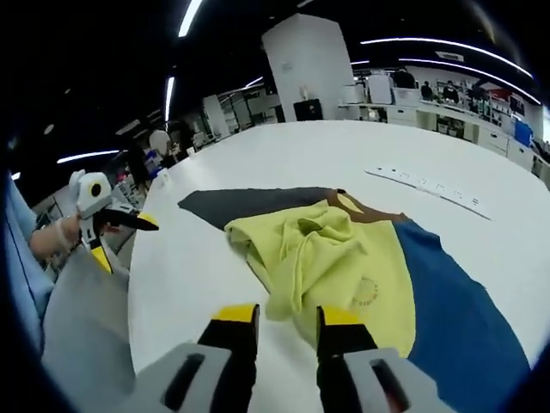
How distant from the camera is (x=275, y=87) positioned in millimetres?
2539

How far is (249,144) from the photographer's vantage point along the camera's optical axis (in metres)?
0.903

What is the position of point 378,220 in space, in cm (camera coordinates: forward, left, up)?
(21.7, -12.4, -0.1)

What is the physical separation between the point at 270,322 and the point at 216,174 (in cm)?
58.5

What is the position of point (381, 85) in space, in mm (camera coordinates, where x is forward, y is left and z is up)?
(1420, -1095, 1525)

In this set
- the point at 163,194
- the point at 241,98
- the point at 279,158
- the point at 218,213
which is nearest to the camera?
the point at 218,213

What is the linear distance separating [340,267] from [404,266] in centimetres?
8.3

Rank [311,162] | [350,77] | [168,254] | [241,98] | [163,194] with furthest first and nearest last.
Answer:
[241,98] → [350,77] → [163,194] → [311,162] → [168,254]

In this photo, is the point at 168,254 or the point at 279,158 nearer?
the point at 168,254

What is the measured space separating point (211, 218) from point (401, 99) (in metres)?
2.193

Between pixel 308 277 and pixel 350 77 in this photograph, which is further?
pixel 350 77

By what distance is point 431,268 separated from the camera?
14.9 cm

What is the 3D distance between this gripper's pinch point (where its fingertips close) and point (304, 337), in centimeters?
5.9

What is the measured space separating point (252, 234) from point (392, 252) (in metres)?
0.175

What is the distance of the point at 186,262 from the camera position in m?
0.273

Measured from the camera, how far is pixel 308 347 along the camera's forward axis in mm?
136

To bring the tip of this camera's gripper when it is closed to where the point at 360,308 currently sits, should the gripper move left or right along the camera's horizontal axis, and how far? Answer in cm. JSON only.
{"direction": "right", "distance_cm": 6.1}

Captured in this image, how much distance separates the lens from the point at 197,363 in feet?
0.156

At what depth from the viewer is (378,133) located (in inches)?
23.60

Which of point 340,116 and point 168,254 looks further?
point 340,116

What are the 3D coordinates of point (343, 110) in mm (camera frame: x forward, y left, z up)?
(2208, -857, 1597)

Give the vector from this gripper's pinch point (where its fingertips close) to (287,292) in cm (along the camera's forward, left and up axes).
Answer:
(1.7, 0.9, -0.6)

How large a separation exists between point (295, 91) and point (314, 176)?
2.635 m

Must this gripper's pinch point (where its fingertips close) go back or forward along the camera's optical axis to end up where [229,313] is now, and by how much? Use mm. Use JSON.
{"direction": "back", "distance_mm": 34}

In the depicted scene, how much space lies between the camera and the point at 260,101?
4.426 metres

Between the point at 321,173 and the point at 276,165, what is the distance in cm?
16.8

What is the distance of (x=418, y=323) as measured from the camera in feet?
0.365
